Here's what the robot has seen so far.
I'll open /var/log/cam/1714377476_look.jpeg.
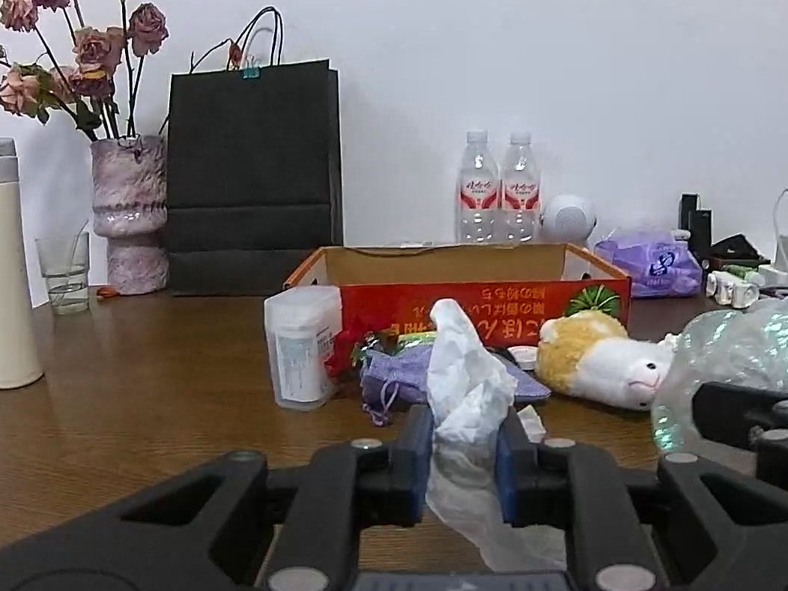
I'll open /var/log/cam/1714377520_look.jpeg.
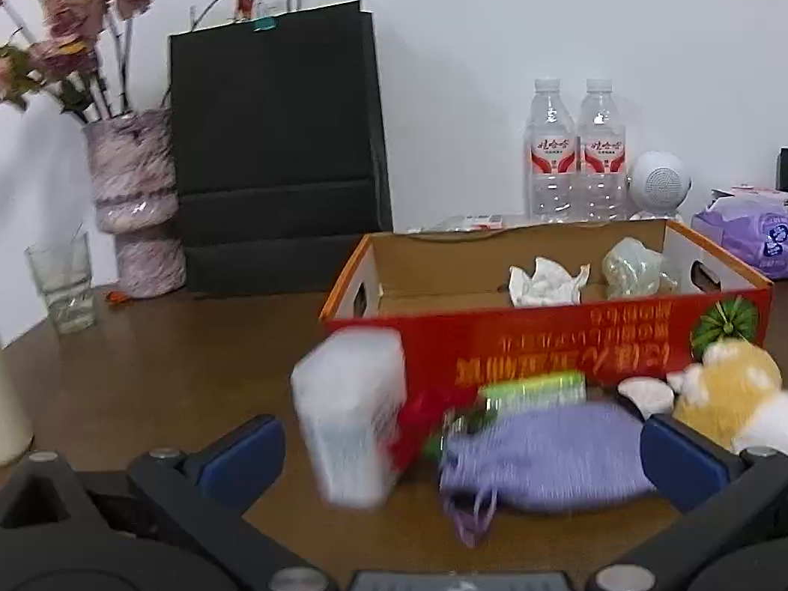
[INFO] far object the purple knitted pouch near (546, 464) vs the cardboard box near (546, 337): The cardboard box
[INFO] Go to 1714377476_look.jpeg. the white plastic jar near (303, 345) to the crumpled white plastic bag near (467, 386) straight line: 10.8 inches
